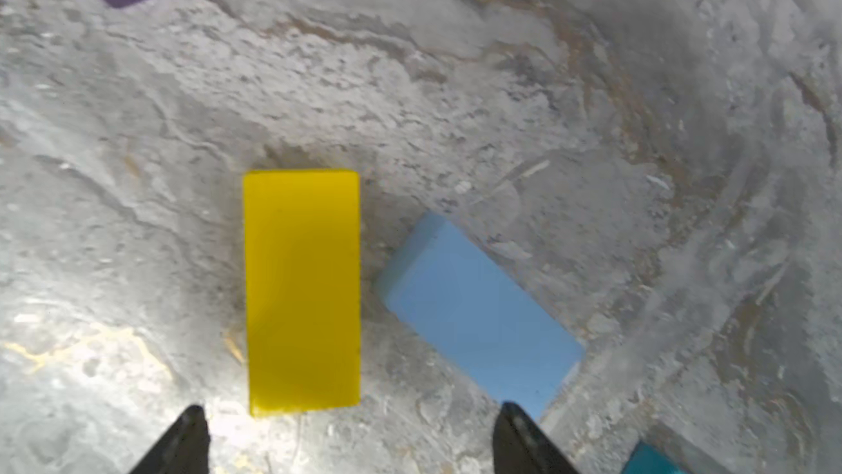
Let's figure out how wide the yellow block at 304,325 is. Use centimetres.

2.9

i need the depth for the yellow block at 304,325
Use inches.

4.4

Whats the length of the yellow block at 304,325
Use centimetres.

5.8

